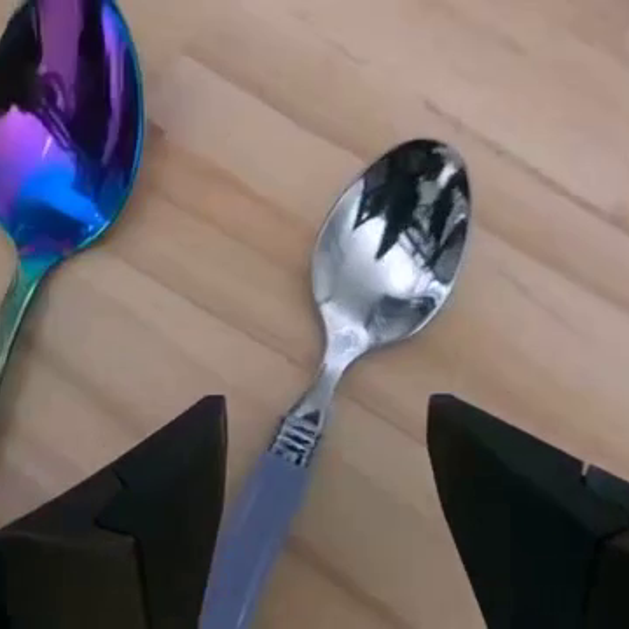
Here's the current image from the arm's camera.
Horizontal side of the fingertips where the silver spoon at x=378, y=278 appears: right
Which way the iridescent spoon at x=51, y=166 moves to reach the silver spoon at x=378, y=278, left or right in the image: right.
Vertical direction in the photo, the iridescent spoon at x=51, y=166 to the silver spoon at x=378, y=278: down.
